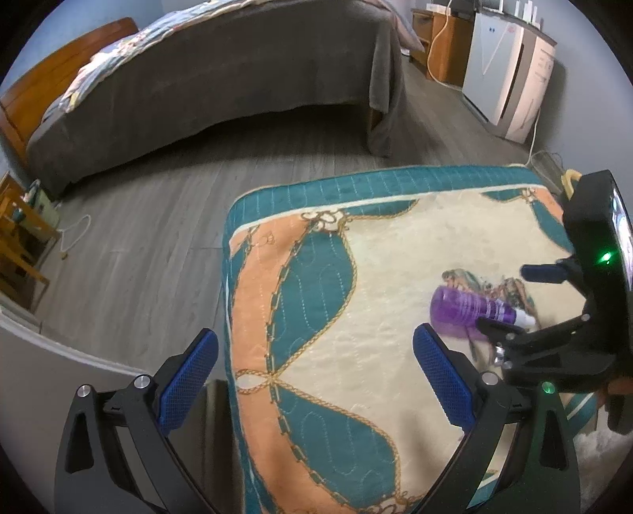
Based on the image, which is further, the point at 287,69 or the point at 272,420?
the point at 287,69

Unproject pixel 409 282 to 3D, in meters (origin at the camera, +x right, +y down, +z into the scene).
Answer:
(0.089, 0.021, 0.223)

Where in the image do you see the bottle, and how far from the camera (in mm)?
(463, 312), 177 mm

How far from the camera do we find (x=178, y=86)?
504 millimetres

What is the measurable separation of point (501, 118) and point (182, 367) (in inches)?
47.66

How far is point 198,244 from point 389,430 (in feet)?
1.827

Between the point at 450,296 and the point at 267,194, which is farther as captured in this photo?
the point at 267,194

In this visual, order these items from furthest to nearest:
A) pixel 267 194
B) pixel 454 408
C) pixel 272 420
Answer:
pixel 267 194 → pixel 272 420 → pixel 454 408

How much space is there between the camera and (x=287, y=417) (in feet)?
0.550

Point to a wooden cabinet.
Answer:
(447, 44)

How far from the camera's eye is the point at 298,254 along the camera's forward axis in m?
0.241

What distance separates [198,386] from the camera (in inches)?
3.28

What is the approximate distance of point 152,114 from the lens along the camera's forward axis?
0.568m

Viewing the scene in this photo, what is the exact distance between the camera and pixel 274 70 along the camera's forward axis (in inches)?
19.39

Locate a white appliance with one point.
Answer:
(510,79)

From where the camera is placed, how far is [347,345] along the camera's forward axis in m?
0.198

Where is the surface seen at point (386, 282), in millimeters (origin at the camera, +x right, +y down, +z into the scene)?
(66, 21, 225)

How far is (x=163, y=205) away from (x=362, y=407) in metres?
0.749

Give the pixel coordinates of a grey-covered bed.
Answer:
[222, 87]

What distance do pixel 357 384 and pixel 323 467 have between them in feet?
0.262

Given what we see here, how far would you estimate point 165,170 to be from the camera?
28.49 inches
